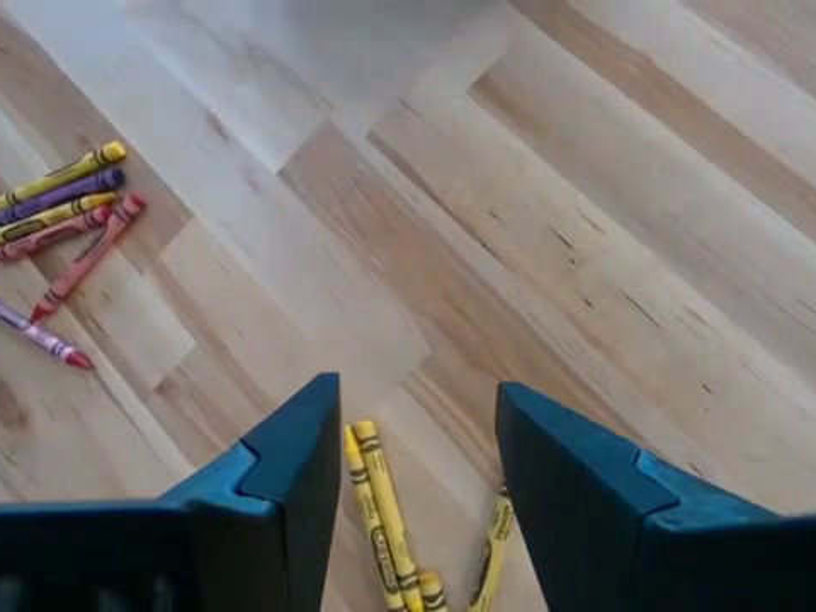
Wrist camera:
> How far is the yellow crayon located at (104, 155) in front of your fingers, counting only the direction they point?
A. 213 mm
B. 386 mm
A
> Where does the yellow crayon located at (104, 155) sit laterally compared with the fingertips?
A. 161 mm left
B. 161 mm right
A
